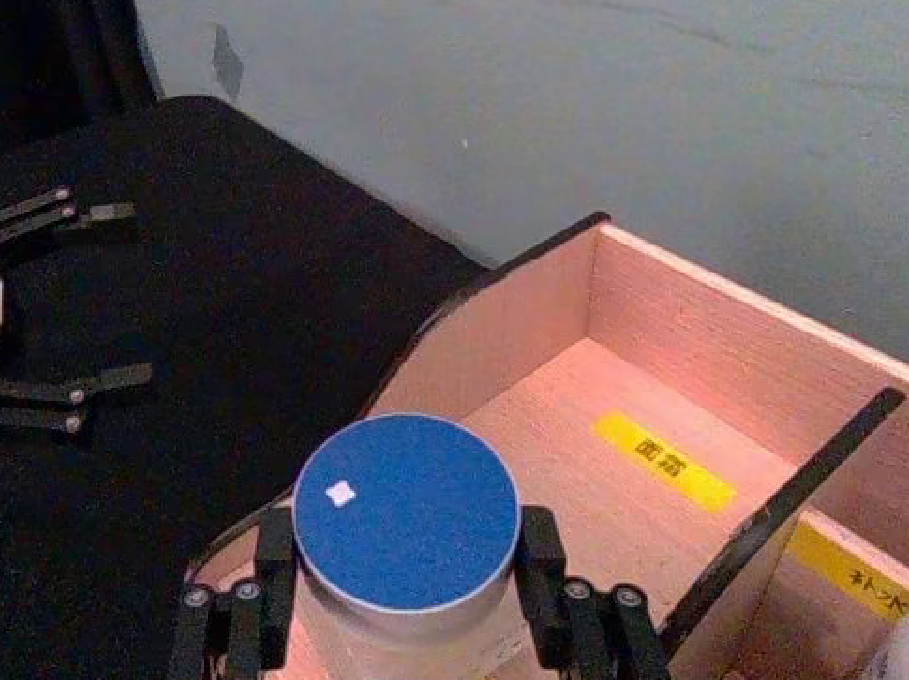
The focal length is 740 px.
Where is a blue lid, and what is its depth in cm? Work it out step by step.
Pixel: (403, 501)
Edge pixels: (294, 528), (515, 496)
Size in pixels = √((515 - 294)² + (528 - 496)²) = 223 px
Physical size ≈ 4.5 cm
Depth = focal length · physical size / size in pixels = 740 · 4.5 / 223 = 14.9 cm
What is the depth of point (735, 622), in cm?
19.9
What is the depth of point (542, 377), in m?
0.287
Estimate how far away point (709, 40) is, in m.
0.294
